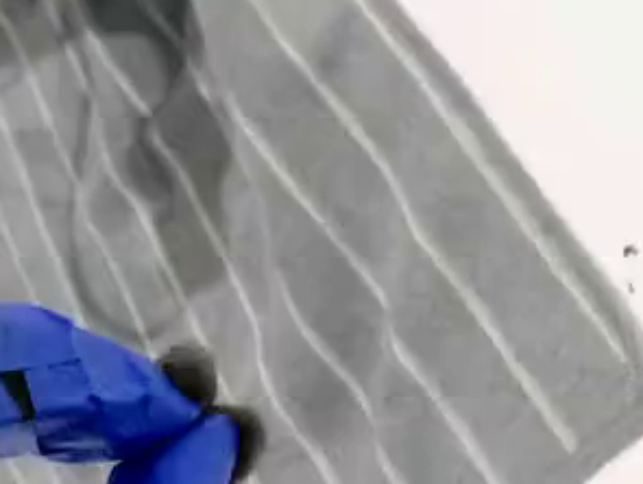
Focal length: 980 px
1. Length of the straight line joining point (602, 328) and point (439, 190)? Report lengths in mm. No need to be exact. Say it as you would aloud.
Fifty-four millimetres.
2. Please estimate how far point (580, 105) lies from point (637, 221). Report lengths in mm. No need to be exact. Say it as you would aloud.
Thirty-one millimetres.
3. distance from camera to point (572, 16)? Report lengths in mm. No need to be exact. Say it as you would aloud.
Two hundred thirty-seven millimetres.
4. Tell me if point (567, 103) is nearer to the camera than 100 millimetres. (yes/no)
No.
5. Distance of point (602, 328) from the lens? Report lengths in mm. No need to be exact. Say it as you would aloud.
Two hundred twenty-seven millimetres.
